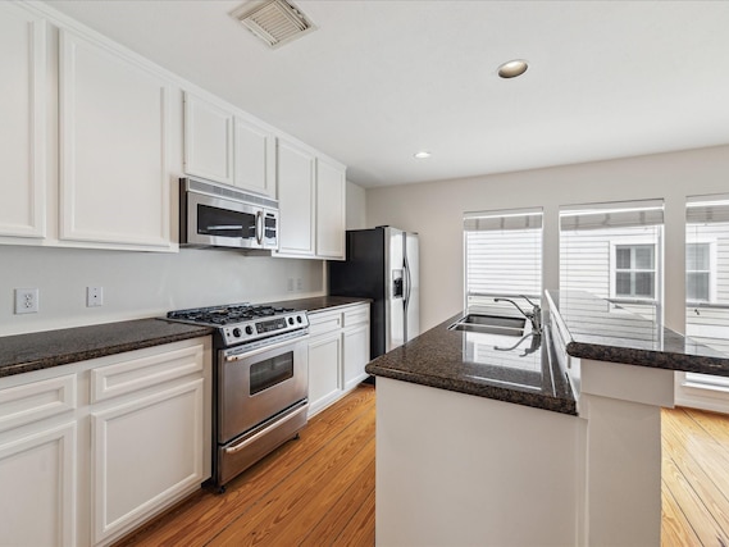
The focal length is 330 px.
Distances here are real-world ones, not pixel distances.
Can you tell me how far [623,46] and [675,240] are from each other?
7.80ft

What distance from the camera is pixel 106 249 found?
69.9 inches

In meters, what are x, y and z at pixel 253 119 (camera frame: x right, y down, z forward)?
(-0.83, -1.15, 2.47)

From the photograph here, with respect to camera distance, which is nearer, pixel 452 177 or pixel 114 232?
pixel 114 232

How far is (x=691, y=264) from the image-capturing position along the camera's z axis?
3.15 m

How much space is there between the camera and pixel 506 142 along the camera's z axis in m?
2.97

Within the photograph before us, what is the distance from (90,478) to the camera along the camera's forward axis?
4.58 feet

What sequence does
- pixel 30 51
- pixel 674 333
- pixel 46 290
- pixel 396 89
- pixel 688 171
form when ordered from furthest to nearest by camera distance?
1. pixel 688 171
2. pixel 396 89
3. pixel 46 290
4. pixel 30 51
5. pixel 674 333

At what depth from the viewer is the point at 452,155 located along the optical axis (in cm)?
332

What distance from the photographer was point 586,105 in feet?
7.49

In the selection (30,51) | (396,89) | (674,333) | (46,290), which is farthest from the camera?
(396,89)

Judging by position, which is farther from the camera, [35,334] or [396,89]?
[396,89]

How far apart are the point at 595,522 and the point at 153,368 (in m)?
1.78

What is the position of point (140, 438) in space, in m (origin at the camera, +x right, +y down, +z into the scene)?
(-1.06, 0.78, 1.56)

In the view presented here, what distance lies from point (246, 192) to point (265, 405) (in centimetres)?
150

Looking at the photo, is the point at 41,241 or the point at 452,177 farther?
the point at 452,177

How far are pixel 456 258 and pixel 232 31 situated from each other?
3.25 m

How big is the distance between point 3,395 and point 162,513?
3.35 ft

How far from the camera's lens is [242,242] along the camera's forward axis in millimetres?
2358

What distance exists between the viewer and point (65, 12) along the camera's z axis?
1.49 m

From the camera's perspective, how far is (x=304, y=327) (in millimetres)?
2474

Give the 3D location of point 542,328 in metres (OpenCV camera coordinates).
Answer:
(1.02, 0.31, 1.88)

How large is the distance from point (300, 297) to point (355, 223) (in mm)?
1452
